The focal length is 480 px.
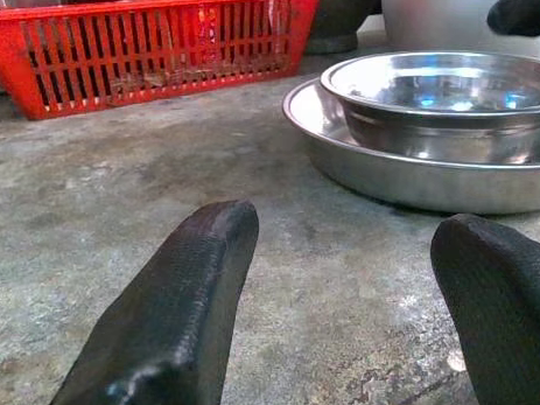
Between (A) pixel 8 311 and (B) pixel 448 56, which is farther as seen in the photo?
(B) pixel 448 56

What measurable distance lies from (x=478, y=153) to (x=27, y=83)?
1.082 ft

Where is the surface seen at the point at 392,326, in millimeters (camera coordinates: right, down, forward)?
(40, 40, 154)

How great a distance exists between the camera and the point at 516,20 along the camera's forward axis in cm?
25.7

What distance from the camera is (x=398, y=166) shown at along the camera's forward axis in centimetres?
19.2

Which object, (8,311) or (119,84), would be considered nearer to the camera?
(8,311)

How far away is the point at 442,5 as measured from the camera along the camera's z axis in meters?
0.388

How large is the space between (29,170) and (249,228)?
24.4 centimetres

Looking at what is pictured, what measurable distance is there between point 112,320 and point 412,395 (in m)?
0.098

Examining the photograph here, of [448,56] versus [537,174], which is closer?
[537,174]

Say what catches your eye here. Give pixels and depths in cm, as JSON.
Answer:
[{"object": "plate", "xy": [462, 180], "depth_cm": 18.3}]

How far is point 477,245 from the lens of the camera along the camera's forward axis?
0.084 meters

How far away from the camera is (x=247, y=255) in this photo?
102 millimetres

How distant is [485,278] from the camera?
0.079 meters

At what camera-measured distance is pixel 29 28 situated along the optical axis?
1.143 feet

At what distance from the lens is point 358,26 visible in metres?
0.585

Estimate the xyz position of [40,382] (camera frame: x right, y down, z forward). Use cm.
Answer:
(-6.6, 5.2, 14.7)

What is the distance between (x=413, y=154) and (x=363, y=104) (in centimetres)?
3.7
